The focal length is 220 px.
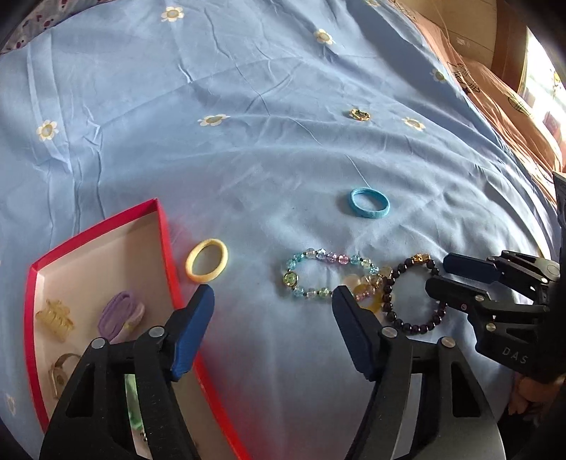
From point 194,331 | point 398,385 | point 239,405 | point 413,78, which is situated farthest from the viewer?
point 413,78

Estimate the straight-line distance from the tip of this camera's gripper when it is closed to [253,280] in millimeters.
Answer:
34

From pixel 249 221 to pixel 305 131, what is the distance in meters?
0.14

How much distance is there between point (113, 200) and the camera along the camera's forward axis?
219 millimetres

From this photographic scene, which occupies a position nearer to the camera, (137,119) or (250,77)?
(137,119)

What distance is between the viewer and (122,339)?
0.12 metres

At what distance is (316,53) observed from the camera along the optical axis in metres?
0.34

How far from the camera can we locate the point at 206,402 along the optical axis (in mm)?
107

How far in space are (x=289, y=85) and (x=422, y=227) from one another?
32.7 centimetres

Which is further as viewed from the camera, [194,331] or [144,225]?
[144,225]

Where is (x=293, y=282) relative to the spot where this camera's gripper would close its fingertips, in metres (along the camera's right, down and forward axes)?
(0.015, 0.001, 0.025)

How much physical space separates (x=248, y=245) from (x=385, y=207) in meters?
0.13

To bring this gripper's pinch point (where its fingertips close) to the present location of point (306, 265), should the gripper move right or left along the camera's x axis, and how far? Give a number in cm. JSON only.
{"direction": "right", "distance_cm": 2.6}

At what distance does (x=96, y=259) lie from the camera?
173 millimetres

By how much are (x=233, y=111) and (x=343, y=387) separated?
360 mm

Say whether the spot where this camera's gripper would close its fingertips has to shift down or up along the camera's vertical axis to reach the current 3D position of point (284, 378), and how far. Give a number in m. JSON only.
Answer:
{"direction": "down", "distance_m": 0.058}

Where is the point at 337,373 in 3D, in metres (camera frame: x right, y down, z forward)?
(0.042, 0.091, 0.115)

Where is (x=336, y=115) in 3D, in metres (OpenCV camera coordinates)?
(0.096, -0.179, 0.289)

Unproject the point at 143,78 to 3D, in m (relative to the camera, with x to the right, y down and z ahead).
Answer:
(-0.234, -0.278, 0.267)

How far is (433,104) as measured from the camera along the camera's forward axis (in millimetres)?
353

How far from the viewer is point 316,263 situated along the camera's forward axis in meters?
0.17

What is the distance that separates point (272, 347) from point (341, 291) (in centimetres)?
6.3

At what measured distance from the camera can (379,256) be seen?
164mm

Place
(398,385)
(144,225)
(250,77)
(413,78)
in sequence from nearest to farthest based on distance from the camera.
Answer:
(398,385) < (144,225) < (250,77) < (413,78)

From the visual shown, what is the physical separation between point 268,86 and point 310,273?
333mm

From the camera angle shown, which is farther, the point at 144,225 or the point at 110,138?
the point at 110,138

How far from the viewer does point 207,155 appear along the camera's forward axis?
0.748 ft
